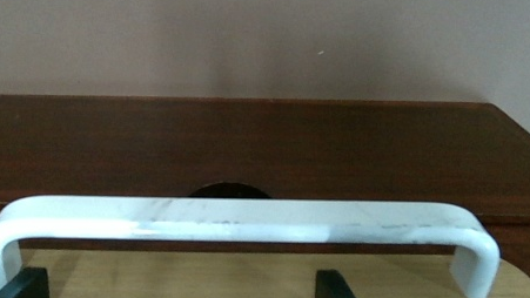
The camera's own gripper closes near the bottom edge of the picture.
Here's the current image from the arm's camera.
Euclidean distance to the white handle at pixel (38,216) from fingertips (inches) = 2
